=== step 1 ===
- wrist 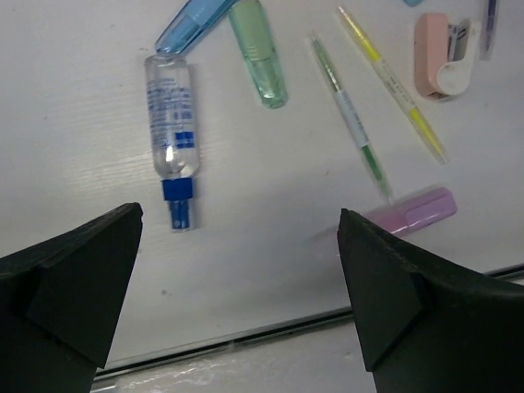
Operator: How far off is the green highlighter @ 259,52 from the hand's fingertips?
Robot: approx. 17.0 centimetres
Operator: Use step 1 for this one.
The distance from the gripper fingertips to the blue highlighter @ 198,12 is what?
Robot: approx. 19.2 centimetres
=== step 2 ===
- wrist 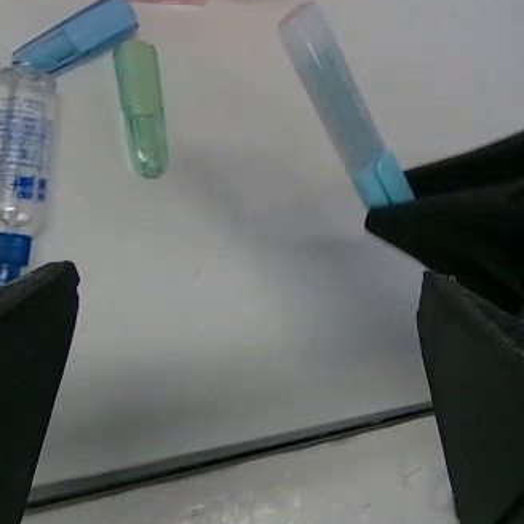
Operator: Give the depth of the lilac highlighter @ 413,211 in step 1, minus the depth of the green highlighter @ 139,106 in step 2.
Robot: -10.1 centimetres
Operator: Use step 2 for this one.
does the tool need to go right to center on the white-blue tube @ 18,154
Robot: nope
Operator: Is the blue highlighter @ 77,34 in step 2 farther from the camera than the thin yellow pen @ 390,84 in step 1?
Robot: yep
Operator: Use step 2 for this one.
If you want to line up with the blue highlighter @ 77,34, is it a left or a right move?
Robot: left
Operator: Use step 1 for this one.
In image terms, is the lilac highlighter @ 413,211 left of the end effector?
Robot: nope
